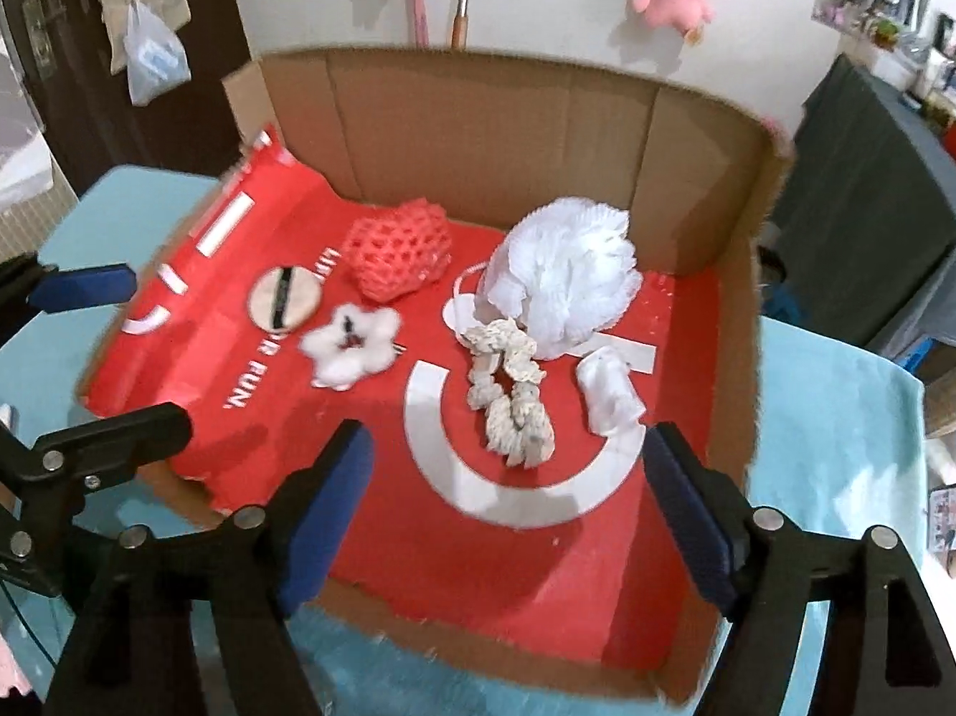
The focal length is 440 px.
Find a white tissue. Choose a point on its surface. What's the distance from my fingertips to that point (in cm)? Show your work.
Where the fingertips would meet: pixel (509, 433), depth: about 12.9 cm
White tissue: pixel (614, 406), depth: about 22.3 cm
Forward = object depth - fingertip depth = 22.3 - 12.9 = 9.4 cm
Right of the fingertips: about 5.6 cm
Down from the fingertips: about 1.3 cm
Straight-line distance = sqrt(forward^2 + right^2 + down^2) = sqrt(9.4^2 + 5.6^2 + 1.3^2) = 11.0 cm
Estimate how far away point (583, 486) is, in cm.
21.8
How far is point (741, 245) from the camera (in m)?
0.231
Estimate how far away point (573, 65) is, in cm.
20.8
